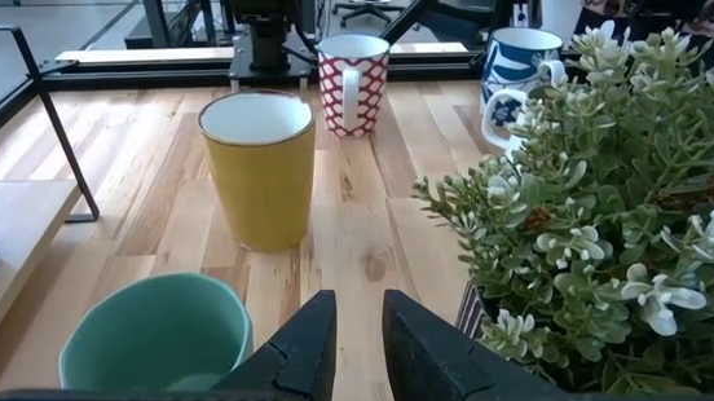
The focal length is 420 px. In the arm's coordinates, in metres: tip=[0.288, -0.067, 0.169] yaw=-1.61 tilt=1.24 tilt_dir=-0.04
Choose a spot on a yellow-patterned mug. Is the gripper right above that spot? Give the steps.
Yellow-patterned mug: pixel (255, 122)
Going straight down, the gripper lands: below the image
Error right in the image ≈ -0.069 m
Error up in the image ≈ 0.257 m
Image right, in the arm's axes = (cos(yaw), sin(yaw)) = (cos(-1.61), sin(-1.61)) = (-0.039, -0.999)
Image up, in the arm's axes = (-sin(yaw), cos(yaw)) = (0.999, -0.039)
Move = error right × image right + error up × image up = -0.069 × (-0.039, -0.999) + 0.257 × (0.999, -0.039) = (0.259, 0.059) m
Goal = tip + move = (0.288, -0.067) + (0.259, 0.059) = (0.547, -0.008) m
Distance to move = √(0.259² + 0.059²) = 0.266 m
Lined up (within 0.02 m)? 0.266 ≥ 0.02, so no
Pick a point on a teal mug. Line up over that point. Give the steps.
Teal mug: pixel (161, 340)
Going straight down, the gripper lands: below the image
Error right in the image ≈ -0.108 m
Error up in the image ≈ 0.078 m
Image right, in the arm's axes = (cos(yaw), sin(yaw)) = (cos(-1.61), sin(-1.61)) = (-0.039, -0.999)
Image up, in the arm's axes = (-sin(yaw), cos(yaw)) = (0.999, -0.039)
Move = error right × image right + error up × image up = -0.108 × (-0.039, -0.999) + 0.078 × (0.999, -0.039) = (0.082, 0.105) m
Goal = tip + move = (0.288, -0.067) + (0.082, 0.105) = (0.370, 0.038) m
Distance to move = √(0.082² + 0.105²) = 0.133 m
Lined up before moving (within 0.02 m)? 0.133 ≥ 0.02, so no
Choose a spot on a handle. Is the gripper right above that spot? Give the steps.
Handle: pixel (351, 75)
Going straight down, the gripper lands: below the image
Error right in the image ≈ 0.017 m
Error up in the image ≈ 0.392 m
Image right, in the arm's axes = (cos(yaw), sin(yaw)) = (cos(-1.61), sin(-1.61)) = (-0.039, -0.999)
Image up, in the arm's axes = (-sin(yaw), cos(yaw)) = (0.999, -0.039)
Move = error right × image right + error up × image up = 0.017 × (-0.039, -0.999) + 0.392 × (0.999, -0.039) = (0.391, -0.032) m
Goal = tip + move = (0.288, -0.067) + (0.391, -0.032) = (0.679, -0.099) m
Distance to move = √(0.391² + (-0.032)²) = 0.392 m
Lined up (within 0.02 m)? 0.392 ≥ 0.02, so no
